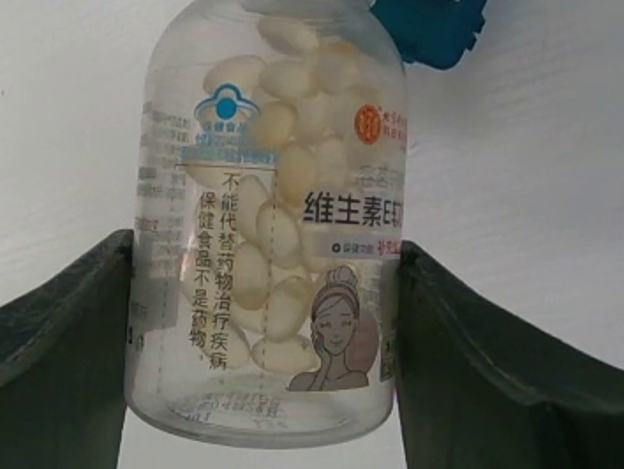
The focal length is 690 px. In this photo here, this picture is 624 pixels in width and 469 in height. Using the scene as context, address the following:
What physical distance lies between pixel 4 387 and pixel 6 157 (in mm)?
157

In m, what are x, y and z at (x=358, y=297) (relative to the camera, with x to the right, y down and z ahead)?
(0.007, 0.010, 0.115)

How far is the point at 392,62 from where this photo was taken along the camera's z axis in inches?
4.84

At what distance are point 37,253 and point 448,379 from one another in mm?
177

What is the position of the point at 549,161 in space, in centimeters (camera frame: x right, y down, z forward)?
(6.5, -2.0, 19.1)

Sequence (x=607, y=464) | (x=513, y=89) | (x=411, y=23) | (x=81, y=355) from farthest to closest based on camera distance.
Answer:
1. (x=513, y=89)
2. (x=411, y=23)
3. (x=81, y=355)
4. (x=607, y=464)

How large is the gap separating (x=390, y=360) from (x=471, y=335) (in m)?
0.033

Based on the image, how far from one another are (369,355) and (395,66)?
51 mm

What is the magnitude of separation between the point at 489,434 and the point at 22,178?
183 mm

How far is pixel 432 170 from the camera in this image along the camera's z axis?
19.7 cm

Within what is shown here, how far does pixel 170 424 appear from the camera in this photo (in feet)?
0.374

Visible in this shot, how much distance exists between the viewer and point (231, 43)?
113mm

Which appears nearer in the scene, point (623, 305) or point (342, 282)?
point (342, 282)

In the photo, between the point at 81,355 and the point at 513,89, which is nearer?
the point at 81,355

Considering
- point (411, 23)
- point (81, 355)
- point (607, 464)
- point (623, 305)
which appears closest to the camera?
point (607, 464)

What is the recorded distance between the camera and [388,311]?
0.122 m

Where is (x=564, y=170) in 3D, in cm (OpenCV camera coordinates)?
(6.9, -1.8, 19.2)

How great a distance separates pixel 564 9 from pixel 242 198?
0.351 feet

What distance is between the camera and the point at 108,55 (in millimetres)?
190

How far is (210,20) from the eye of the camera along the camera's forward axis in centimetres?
11.6

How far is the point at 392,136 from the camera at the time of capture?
0.120 m

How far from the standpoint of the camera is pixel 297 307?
11.2 cm

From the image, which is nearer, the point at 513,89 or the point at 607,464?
the point at 607,464
